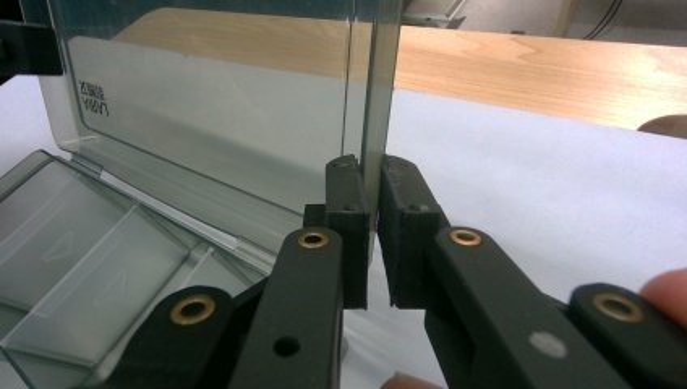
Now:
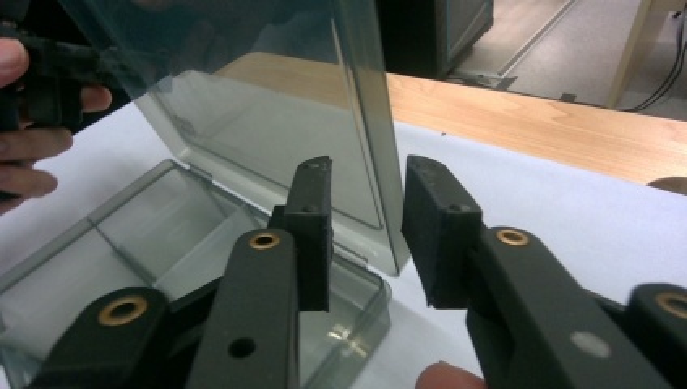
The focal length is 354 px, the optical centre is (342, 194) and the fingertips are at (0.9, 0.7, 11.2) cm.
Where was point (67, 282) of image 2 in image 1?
out of view
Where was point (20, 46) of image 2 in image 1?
out of view
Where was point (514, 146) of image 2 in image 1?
[478, 96]
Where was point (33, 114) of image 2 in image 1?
out of view
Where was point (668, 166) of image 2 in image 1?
[659, 103]
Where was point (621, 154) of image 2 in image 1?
[603, 94]
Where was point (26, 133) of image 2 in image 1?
out of view
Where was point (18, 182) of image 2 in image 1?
out of view
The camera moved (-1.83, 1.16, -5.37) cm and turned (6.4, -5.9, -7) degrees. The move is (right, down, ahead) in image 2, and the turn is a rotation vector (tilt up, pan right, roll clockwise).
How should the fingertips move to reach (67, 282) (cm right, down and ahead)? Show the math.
In image 1: out of view, so can't triangulate
Estimated depth ≈ 19.2 cm
Right of the camera ≈ -15.1 cm
Down from the camera ≈ 4.9 cm
From the fingertips = (right, down, depth) - fingertips = (-15.1, 4.9, 19.2) - (0.9, 0.7, 11.2) = (-16.0, 4.2, 8.0) cm
If I closed now, would that point be between the fingertips? no
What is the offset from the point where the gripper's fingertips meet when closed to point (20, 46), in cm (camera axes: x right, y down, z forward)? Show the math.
In image 1: out of view, so can't triangulate
Estimated depth ≈ 19.1 cm
Right of the camera ≈ -17.6 cm
Down from the camera ≈ -8.1 cm
From the fingertips = (right, down, depth) - fingertips = (-17.6, -8.1, 19.1) - (0.9, 0.7, 11.2) = (-18.5, -8.8, 7.9) cm
If I closed now, would that point be between the fingertips? no
